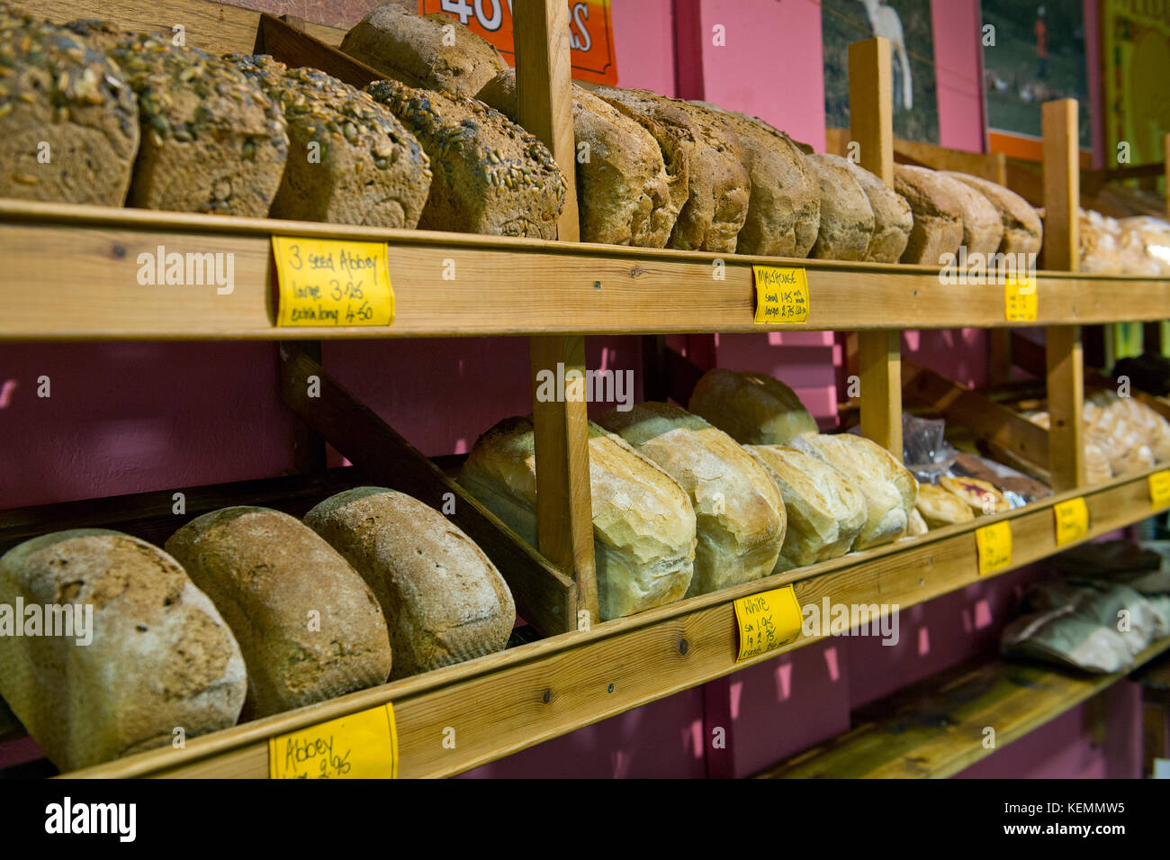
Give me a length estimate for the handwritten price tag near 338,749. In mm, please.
98 millimetres

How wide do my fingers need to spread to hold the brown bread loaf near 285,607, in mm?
106 millimetres

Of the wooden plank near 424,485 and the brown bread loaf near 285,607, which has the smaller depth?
The brown bread loaf

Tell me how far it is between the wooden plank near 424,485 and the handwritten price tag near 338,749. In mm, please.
325 millimetres

